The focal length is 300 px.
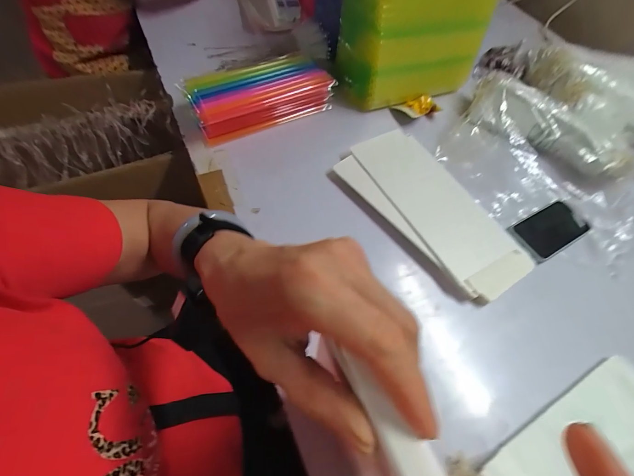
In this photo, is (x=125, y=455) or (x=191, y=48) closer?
(x=125, y=455)

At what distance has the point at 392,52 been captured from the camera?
0.589 m

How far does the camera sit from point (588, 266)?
522mm

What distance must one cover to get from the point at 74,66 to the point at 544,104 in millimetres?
1098

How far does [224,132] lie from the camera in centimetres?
56.4

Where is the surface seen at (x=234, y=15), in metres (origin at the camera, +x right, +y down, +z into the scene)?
(-0.206, -0.558, 0.755)

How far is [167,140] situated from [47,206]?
45.1 centimetres

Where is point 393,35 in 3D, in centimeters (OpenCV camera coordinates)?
(14.5, -38.5, 57.0)

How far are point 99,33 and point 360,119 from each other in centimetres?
68.1

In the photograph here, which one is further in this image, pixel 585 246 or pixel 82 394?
pixel 585 246

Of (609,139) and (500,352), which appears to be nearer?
(500,352)

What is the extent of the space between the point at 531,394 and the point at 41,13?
3.954 ft

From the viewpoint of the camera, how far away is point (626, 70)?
0.726 m

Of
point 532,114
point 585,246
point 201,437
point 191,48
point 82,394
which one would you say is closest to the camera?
point 82,394

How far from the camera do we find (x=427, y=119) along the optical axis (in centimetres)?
67.4

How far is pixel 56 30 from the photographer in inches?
27.91

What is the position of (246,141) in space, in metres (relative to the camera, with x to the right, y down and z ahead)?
(-0.136, -0.185, 0.576)

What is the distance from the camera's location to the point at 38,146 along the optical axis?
588mm

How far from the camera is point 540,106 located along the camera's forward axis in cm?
63.1

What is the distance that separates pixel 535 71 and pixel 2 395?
3.553 feet

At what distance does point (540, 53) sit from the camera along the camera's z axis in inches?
30.46

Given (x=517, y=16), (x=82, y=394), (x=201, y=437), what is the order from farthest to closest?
1. (x=517, y=16)
2. (x=201, y=437)
3. (x=82, y=394)

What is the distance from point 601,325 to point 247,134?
69.9cm
